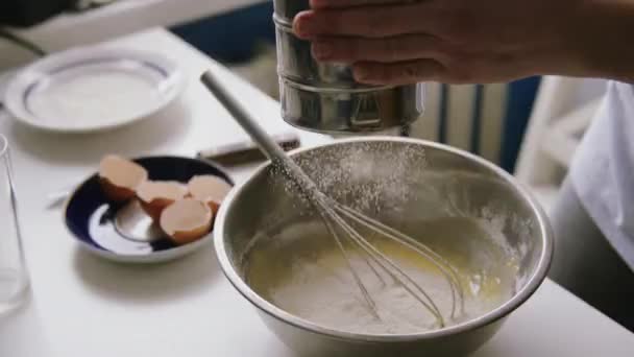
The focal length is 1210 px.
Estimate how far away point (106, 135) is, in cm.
113.4
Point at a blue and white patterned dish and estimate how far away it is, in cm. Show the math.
Location: (128, 217)
Edge pixels: (76, 238), (226, 175)
Size in the image = sqrt((226 - 76)^2 + (238 - 175)^2) = 163 px
Real size ≈ 13.1 cm
Depth = focal length * real size / size in the image = 1210 * 13.1 / 163 = 97.2 cm
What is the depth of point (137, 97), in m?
1.185
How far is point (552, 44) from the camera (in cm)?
77.4
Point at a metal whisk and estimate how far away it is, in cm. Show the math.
Location: (347, 219)
Edge pixels: (201, 79), (454, 315)
Size in the image = sqrt((454 - 201)^2 + (315 - 79)^2) = 346 px
Real size ≈ 25.5 cm
Depth = focal length * real size / size in the image = 1210 * 25.5 / 346 = 89.2 cm
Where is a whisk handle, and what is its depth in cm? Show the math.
Location: (261, 137)
Edge pixels: (203, 73), (318, 199)
Size in the image = sqrt((318 - 203)^2 + (199 - 73)^2) = 171 px
Real size ≈ 12.5 cm
Depth = focal length * real size / size in the image = 1210 * 12.5 / 171 = 88.5 cm
